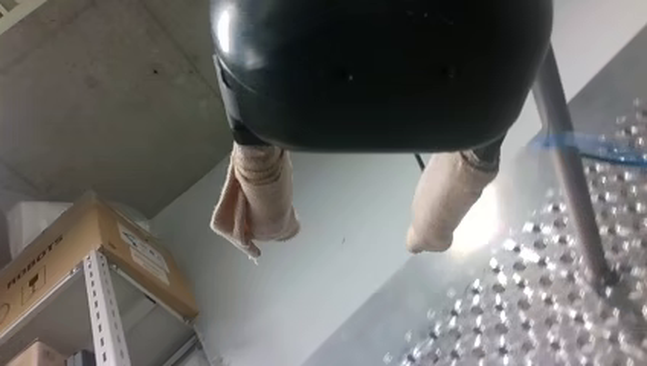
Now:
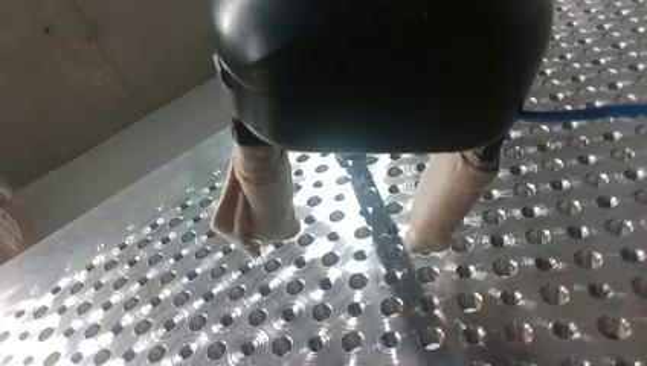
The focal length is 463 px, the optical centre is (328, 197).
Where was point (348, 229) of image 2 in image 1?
out of view
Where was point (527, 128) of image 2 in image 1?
out of view
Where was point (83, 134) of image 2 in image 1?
[197, 161]
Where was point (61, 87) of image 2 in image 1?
[173, 121]
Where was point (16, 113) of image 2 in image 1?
[139, 151]
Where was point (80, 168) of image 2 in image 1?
[200, 193]
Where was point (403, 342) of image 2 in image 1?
out of view
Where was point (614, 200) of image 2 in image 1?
out of view
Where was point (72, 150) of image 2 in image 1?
[190, 176]
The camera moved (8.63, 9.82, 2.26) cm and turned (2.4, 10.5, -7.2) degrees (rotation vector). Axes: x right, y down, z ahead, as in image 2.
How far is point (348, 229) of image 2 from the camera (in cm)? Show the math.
In image 1: out of view, so can't triangulate
Estimated depth ≈ 21.6 cm
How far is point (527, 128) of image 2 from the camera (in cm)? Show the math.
In image 1: out of view, so can't triangulate
Estimated depth ≈ 23.3 cm
